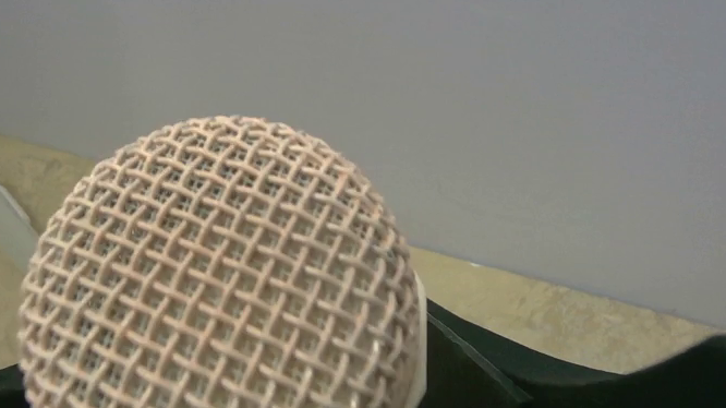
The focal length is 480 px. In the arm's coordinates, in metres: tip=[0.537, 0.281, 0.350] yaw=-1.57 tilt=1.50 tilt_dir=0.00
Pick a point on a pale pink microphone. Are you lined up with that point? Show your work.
Pale pink microphone: pixel (224, 306)
Going straight down, the gripper lands: below the picture
Offset right in the picture ≈ -0.008 m
Offset up in the picture ≈ -0.039 m, after correcting for the viewing angle (in raw pixels, the point is above the landing spot)
Picture right, in the arm's axes = (cos(yaw), sin(yaw)) = (cos(-1.57), sin(-1.57)) = (0.001, -1.000)
Picture up, in the arm's axes = (-sin(yaw), cos(yaw)) = (1.000, 0.001)
Move = offset right × picture right + offset up × picture up = -0.008 × (0.001, -1.000) + (-0.039) × (1.000, 0.001) = (-0.039, 0.008) m
Target = tip + move = (0.537, 0.281) + (-0.039, 0.008) = (0.498, 0.289) m
Length of the move = √((-0.039)² + 0.008²) = 0.040 m
Lined up (within 0.02 m)? 0.040 ≥ 0.02, so no
